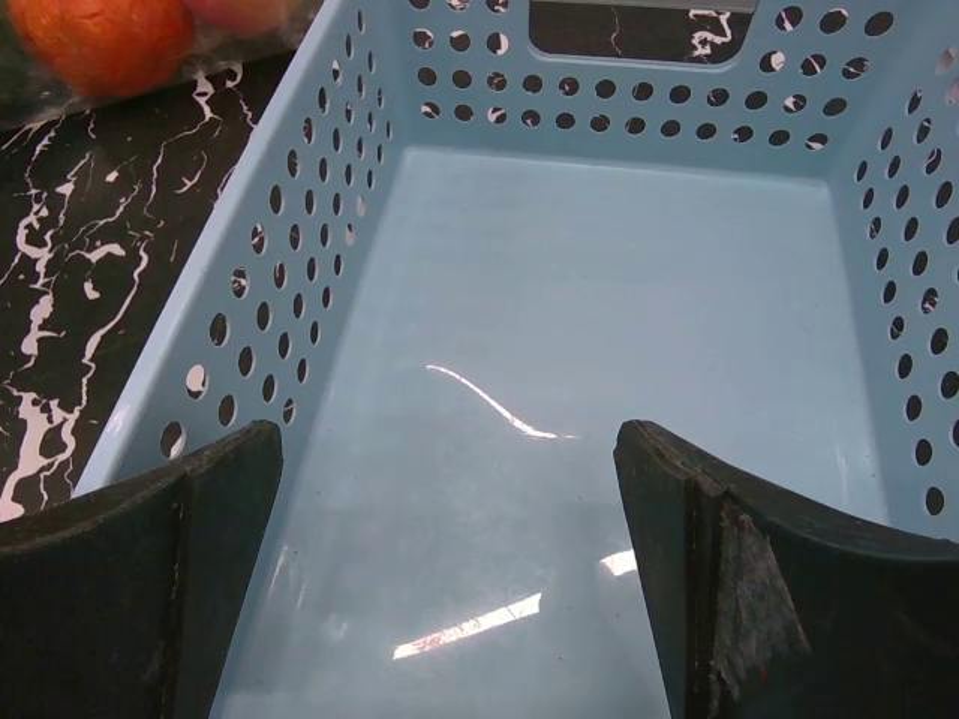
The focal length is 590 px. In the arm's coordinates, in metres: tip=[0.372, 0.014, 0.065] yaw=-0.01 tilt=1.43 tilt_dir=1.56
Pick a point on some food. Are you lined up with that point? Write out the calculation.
Food: at (114, 48)
Going straight down, the gripper lands at: (460, 498)
Offset right in the picture ~ -0.159 m
Offset up in the picture ~ 0.207 m
Picture right, in the arm's axes = (cos(yaw), sin(yaw)) = (cos(-0.01), sin(-0.01)) = (1.000, -0.010)
Picture up, in the arm's axes = (-sin(yaw), cos(yaw)) = (0.010, 1.000)
Move = offset right * picture right + offset up * picture up = -0.159 * (1.000, -0.010) + 0.207 * (0.010, 1.000) = (-0.157, 0.209) m
Goal = tip + move = (0.372, 0.014) + (-0.157, 0.209) = (0.215, 0.223) m
Length of the move = sqrt((-0.157)**2 + 0.209**2) = 0.261 m
Lined up (within 0.02 m)? 0.261 >= 0.02, so no
